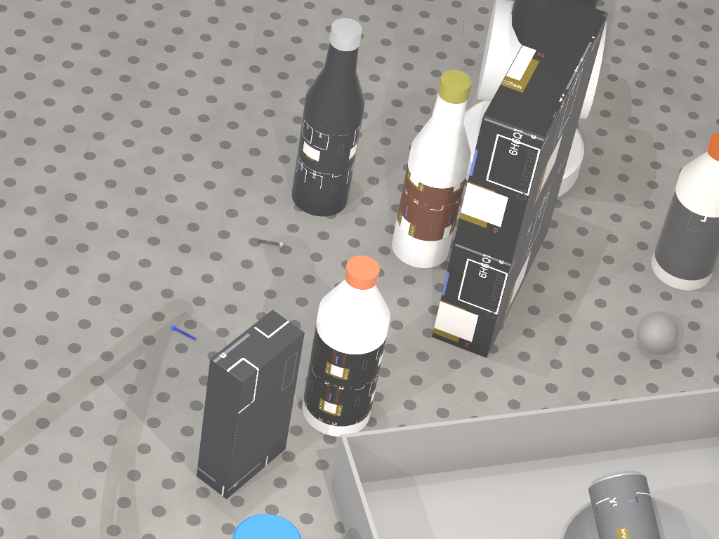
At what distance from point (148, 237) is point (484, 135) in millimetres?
419

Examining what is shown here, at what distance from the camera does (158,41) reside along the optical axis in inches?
92.07

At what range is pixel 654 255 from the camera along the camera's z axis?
218.7 cm

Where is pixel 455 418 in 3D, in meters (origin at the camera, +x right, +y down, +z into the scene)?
(0.092, 0.144, 2.014)

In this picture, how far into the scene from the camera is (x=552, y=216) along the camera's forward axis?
7.302ft

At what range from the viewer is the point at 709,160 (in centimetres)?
207.6

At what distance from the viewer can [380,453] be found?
6.284ft

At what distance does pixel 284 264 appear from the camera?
6.977 feet

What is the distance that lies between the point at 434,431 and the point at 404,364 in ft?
0.506

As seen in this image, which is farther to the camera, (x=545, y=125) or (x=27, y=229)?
(x=27, y=229)

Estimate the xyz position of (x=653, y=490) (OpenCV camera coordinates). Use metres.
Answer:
(0.279, 0.209, 1.980)

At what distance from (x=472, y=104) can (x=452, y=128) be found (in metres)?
0.312

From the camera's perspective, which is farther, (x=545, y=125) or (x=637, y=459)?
(x=637, y=459)

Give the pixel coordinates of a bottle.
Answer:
(434, 178)

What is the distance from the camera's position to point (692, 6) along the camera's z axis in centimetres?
250.8

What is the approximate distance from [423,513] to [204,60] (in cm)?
65.1

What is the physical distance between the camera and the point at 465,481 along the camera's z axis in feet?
6.427

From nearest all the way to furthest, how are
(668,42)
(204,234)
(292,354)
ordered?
(292,354) → (204,234) → (668,42)
